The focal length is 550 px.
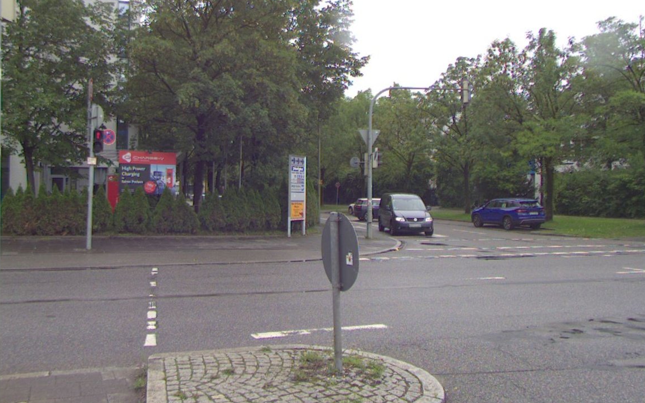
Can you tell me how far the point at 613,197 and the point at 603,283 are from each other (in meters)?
36.0

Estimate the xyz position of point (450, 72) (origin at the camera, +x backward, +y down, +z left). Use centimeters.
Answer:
(-4076, -885, -890)

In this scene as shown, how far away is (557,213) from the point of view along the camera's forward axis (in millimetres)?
39152

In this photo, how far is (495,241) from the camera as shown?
20.5 m

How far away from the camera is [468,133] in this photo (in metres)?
36.6

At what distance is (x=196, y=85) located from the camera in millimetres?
17220

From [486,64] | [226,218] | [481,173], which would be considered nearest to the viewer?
[226,218]

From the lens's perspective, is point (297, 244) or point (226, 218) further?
point (226, 218)

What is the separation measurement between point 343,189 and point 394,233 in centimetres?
5253

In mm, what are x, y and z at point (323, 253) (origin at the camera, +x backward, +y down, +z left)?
(-4560, 404, 4)

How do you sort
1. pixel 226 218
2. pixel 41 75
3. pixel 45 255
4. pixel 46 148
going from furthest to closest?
pixel 226 218, pixel 46 148, pixel 41 75, pixel 45 255

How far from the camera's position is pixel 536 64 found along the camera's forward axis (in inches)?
1413

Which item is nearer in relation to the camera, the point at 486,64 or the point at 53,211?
the point at 53,211

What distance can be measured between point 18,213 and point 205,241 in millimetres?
5685

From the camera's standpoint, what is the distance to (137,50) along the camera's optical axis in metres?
15.3

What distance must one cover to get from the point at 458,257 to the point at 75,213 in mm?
11118

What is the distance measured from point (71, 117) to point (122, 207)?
3.15 m

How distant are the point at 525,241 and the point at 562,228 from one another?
28.0 feet

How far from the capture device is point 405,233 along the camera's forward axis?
77.0ft

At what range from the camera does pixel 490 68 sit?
1274 inches

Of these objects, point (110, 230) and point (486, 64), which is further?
point (486, 64)

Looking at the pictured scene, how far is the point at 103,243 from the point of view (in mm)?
14481

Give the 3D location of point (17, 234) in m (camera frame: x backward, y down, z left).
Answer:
(-15.47, 0.96, 9.10)
